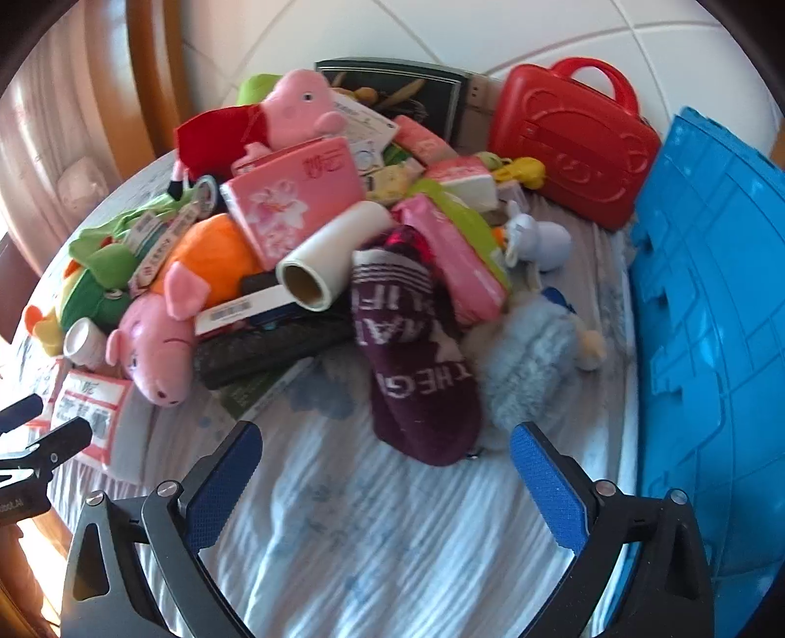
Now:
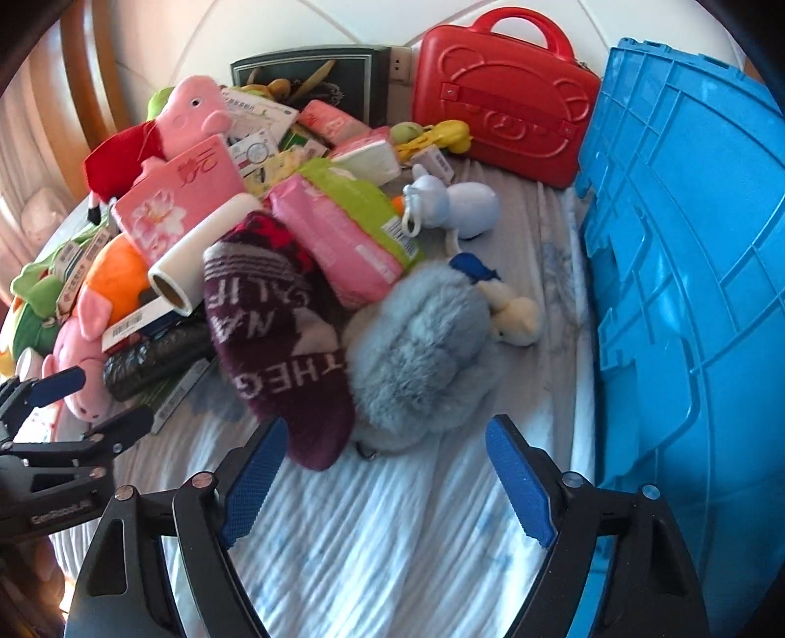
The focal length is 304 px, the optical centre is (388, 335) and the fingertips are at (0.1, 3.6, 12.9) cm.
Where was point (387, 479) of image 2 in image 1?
[484, 476]
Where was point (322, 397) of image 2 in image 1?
[459, 400]
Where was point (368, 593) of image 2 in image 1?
[461, 578]
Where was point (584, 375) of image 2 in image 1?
[632, 398]
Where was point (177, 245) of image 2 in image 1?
[314, 240]
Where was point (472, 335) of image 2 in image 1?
[570, 359]
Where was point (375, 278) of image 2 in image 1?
[488, 301]
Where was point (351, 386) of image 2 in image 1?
[481, 392]
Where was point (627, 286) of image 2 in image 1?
[677, 331]
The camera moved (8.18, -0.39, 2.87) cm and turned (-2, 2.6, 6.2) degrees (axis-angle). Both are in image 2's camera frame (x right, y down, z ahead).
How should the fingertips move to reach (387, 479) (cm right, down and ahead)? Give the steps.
Match in image 1: (484, 476)
Lens distortion: too large to triangulate
Estimated depth ≈ 19.9 cm
Right of the camera ≈ -0.1 cm
Down from the camera ≈ 10.3 cm
Offset = (right, down, depth) - fingertips = (-0.1, 10.3, 19.9) - (0.1, 3.6, 12.9) = (-0.2, 6.7, 7.0) cm
Between the fingers? no
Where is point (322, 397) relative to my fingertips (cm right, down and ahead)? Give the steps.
Match in image 1: (459, 400)
Lens distortion: small
Corrected for the turn = (459, 400) rotated by (2, -2.6, -6.2) degrees = (450, 381)
Parallax in x = 450 - 322 = 128 px
Pixels from centre = 450 - 388 = 62 px
Depth = (focal length · move right - pixels from centre · move ahead) / parallax = (304 · 8.18 - 62 · 2.87) / 128 = (2486.72 - 177.94) / 128 = 2308.78 / 128 = 18.0 cm
Right of the camera ≈ -4.1 cm
Down from the camera ≈ 3.8 cm
Offset = (right, down, depth) - fingertips = (-4.1, 3.8, 18.0) - (0.1, 3.6, 12.9) = (-4.2, 0.2, 5.1) cm
Between the fingers? no
